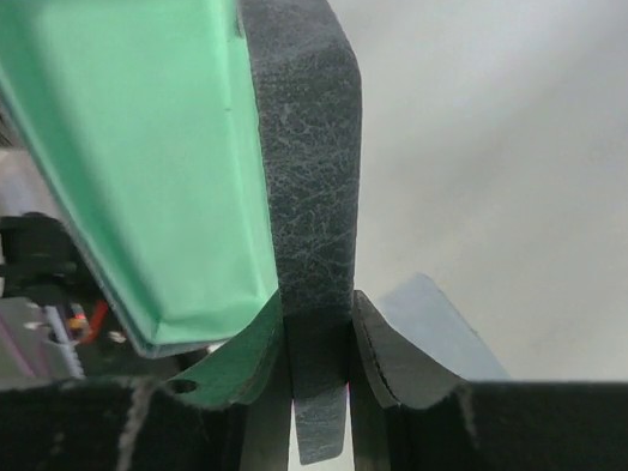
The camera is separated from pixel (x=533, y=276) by 45 cm.
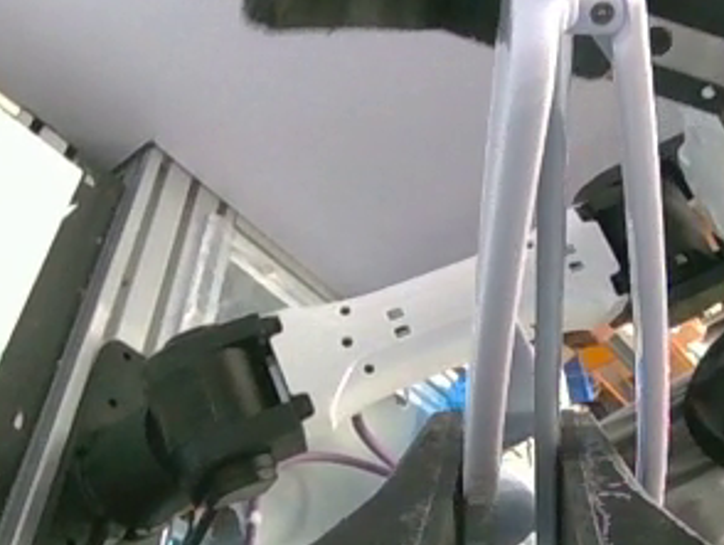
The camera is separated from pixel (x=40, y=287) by 64 cm.
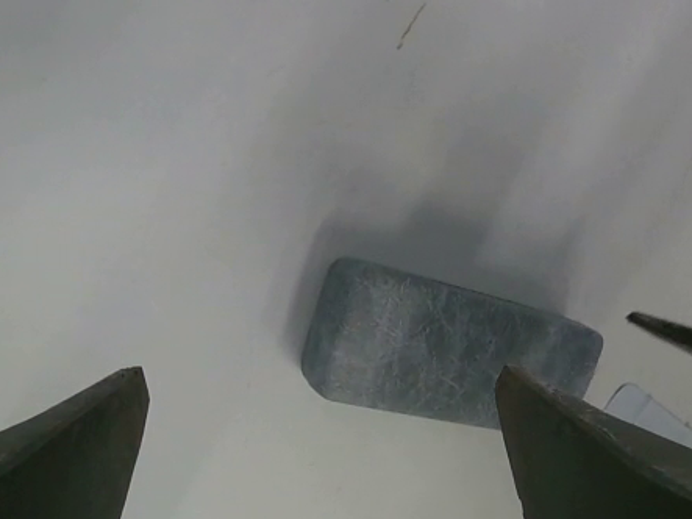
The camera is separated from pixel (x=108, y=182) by 26 cm.
